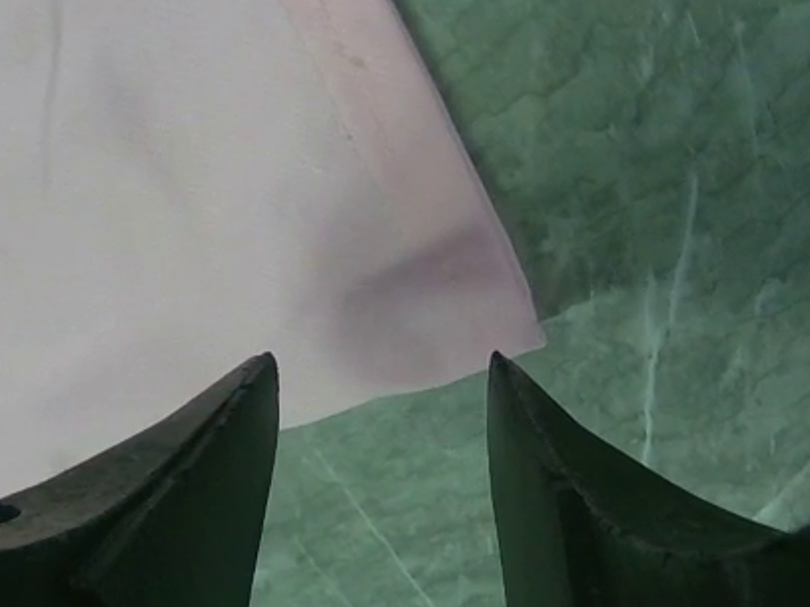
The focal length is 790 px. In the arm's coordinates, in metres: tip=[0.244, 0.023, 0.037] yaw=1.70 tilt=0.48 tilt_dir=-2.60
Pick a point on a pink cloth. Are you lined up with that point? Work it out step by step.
Pink cloth: at (104, 136)
Going straight down, the gripper lands at: (410, 311)
Gap right in the picture ≈ -0.068 m
Gap up in the picture ≈ 0.036 m
Picture right, in the arm's axes = (cos(yaw), sin(yaw)) = (cos(1.70), sin(1.70)) = (-0.129, 0.992)
Picture up, in the arm's axes = (-sin(yaw), cos(yaw)) = (-0.992, -0.129)
Move = gap right * picture right + gap up * picture up = -0.068 * (-0.129, 0.992) + 0.036 * (-0.992, -0.129) = (-0.027, -0.072) m
Target = tip + move = (0.244, 0.023) + (-0.027, -0.072) = (0.217, -0.049) m
Length of the move = sqrt((-0.027)^2 + (-0.072)^2) = 0.077 m
Lined up (within 0.02 m)? 0.077 >= 0.02, so no
